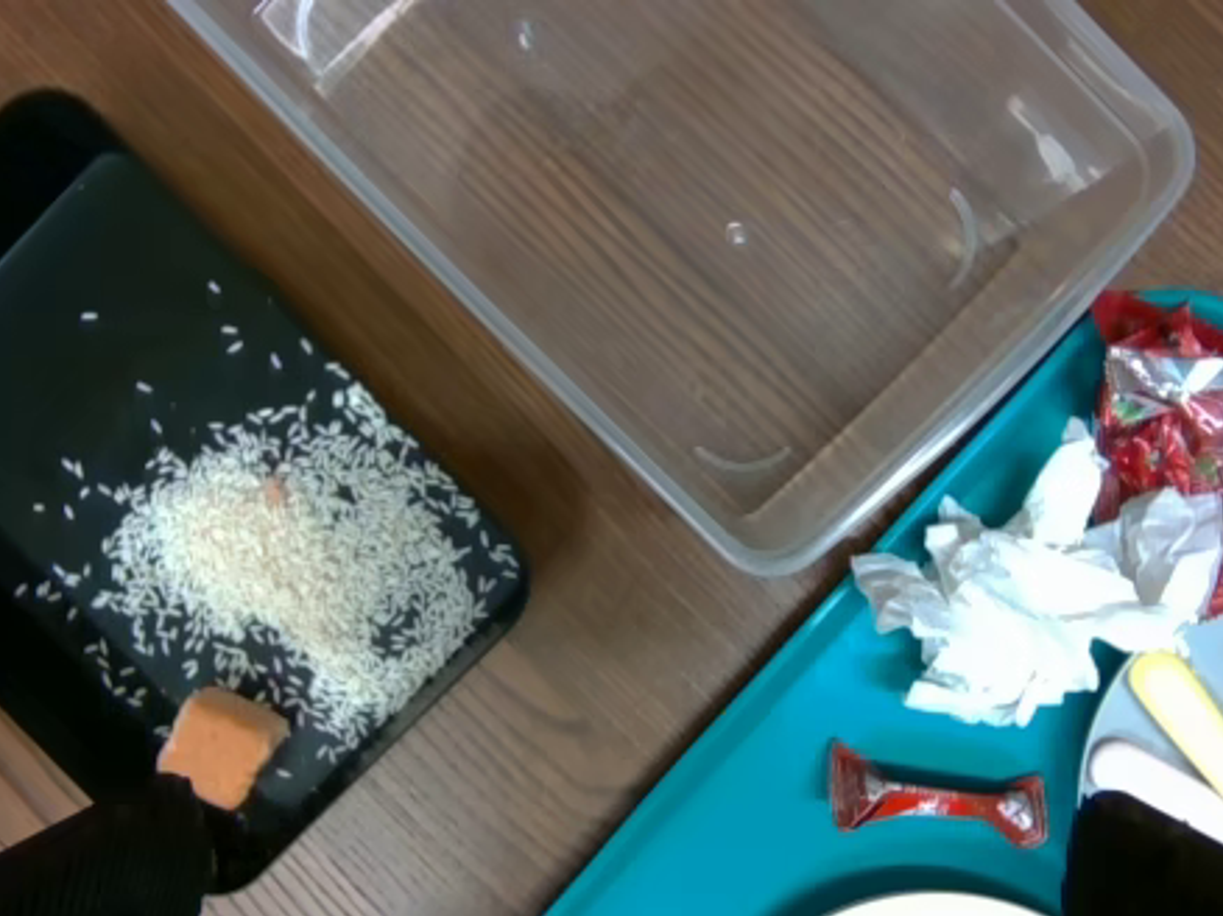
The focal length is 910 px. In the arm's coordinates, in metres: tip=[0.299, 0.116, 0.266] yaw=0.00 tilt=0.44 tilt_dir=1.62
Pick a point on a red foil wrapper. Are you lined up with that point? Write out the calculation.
Red foil wrapper: at (869, 797)
Spot straight below the gripper: (649, 575)
Error right in the image ≈ 0.084 m
Error up in the image ≈ -0.080 m
Image right, in the arm's axes = (cos(yaw), sin(yaw)) = (cos(0.00), sin(0.00)) = (1.000, 0.000)
Image up, in the arm's axes = (-sin(yaw), cos(yaw)) = (0.000, 1.000)
Move = error right * image right + error up * image up = 0.084 * (1.000, 0.000) + (-0.080) * (0.000, 1.000) = (0.084, -0.080) m
New position = tip + move = (0.299, 0.116) + (0.084, -0.080) = (0.383, 0.036) m
Distance to move = sqrt(0.084^2 + (-0.080)^2) = 0.116 m
Lined up (within 0.02 m)? 0.116 >= 0.02, so no
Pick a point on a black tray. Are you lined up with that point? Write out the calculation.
Black tray: at (43, 235)
Spot straight below the gripper: (649, 575)
Error right in the image ≈ -0.251 m
Error up in the image ≈ 0.137 m
Image right, in the arm's axes = (cos(yaw), sin(yaw)) = (cos(0.00), sin(0.00)) = (1.000, 0.000)
Image up, in the arm's axes = (-sin(yaw), cos(yaw)) = (0.000, 1.000)
Move = error right * image right + error up * image up = -0.251 * (1.000, 0.000) + 0.137 * (0.000, 1.000) = (-0.251, 0.137) m
New position = tip + move = (0.299, 0.116) + (-0.251, 0.137) = (0.048, 0.253) m
Distance to move = sqrt((-0.251)^2 + 0.137^2) = 0.286 m
Lined up (within 0.02 m)? 0.286 >= 0.02, so no
